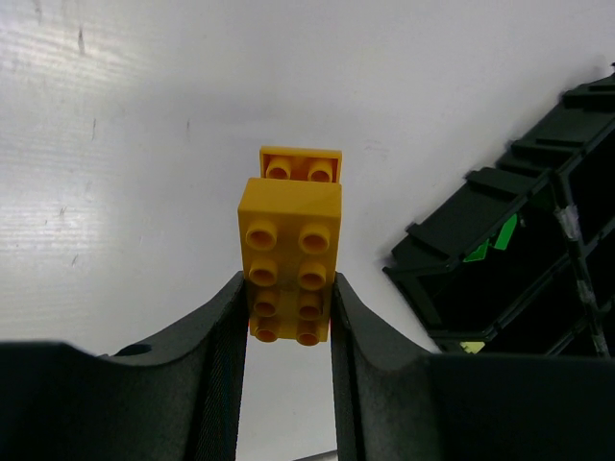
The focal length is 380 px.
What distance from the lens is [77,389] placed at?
4.0 cm

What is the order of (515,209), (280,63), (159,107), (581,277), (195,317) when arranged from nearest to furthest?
(195,317) → (159,107) → (280,63) → (515,209) → (581,277)

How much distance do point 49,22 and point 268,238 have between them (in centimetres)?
23.8

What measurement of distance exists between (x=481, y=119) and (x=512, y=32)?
0.088 metres

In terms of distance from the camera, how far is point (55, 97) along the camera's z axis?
252 millimetres

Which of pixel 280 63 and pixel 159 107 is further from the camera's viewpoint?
pixel 280 63

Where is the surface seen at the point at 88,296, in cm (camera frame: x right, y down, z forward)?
(-17.7, 5.2, 30.4)

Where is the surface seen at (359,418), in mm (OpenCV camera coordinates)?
(10, 36, 73)

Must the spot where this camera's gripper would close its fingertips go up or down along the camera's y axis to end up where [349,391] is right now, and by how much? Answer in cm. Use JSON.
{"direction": "down", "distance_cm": 2.0}

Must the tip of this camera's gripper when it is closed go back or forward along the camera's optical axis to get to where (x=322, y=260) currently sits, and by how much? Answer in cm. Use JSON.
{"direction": "back", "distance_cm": 2.7}

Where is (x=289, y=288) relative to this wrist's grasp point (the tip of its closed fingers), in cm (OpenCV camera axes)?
(0.0, 0.2, -1.8)

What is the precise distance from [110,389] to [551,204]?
425mm

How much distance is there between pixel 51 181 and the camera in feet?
0.876

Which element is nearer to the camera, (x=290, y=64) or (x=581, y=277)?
(x=290, y=64)

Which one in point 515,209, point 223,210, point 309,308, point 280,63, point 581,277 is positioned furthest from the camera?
point 581,277

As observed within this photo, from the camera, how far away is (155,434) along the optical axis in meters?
0.059

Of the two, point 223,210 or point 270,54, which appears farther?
point 223,210

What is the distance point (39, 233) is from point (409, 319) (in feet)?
1.260

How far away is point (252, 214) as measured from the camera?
0.111 metres

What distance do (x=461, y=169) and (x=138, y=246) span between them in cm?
33.3

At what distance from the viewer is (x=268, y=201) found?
0.114 metres

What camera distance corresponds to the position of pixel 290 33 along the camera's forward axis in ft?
0.970

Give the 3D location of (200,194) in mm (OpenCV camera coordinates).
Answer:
(-88, -32, 311)

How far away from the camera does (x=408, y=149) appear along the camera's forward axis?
37.4 cm

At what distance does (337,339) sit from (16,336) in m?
0.301

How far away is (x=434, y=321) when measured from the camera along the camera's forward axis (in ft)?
1.386

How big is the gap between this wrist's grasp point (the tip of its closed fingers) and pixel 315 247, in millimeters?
36
